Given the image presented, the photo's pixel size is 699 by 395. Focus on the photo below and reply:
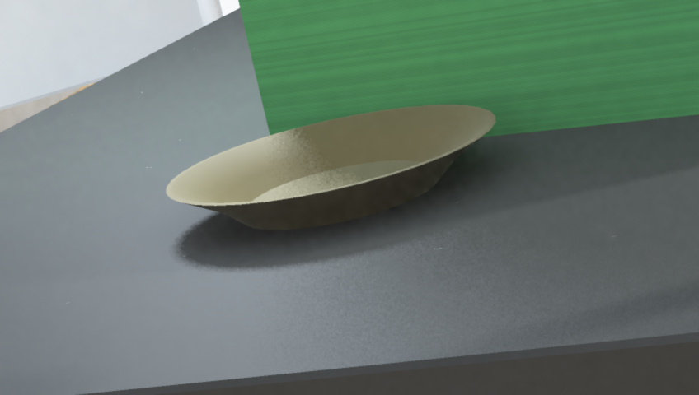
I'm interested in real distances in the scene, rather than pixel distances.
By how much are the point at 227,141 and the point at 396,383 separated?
0.425 meters

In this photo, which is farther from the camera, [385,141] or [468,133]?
[385,141]

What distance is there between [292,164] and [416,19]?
0.091 m

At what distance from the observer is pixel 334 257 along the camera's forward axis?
0.631 metres

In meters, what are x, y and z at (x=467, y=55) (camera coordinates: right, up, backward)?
(0.055, 0.067, -0.769)

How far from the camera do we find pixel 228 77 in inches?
44.71

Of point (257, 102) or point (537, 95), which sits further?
point (257, 102)

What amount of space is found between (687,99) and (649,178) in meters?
0.099

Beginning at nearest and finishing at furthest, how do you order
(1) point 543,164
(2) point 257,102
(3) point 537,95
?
(1) point 543,164
(3) point 537,95
(2) point 257,102

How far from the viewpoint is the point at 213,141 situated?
3.008 feet

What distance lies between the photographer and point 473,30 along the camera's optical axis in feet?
2.504

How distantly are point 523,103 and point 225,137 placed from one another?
220 mm

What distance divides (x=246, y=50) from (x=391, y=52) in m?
0.475

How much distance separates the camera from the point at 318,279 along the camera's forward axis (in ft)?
1.989

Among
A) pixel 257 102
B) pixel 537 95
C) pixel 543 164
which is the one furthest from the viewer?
pixel 257 102

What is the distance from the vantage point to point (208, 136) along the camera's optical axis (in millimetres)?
937

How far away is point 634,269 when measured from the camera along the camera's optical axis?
0.537 meters

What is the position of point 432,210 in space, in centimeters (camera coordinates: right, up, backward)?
(3.4, -0.5, -66.7)

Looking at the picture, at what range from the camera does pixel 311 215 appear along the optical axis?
673 mm

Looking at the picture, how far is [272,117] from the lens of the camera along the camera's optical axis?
2.716ft

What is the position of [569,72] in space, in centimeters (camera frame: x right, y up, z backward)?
(10.0, 5.7, -74.8)

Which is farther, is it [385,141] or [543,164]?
[385,141]
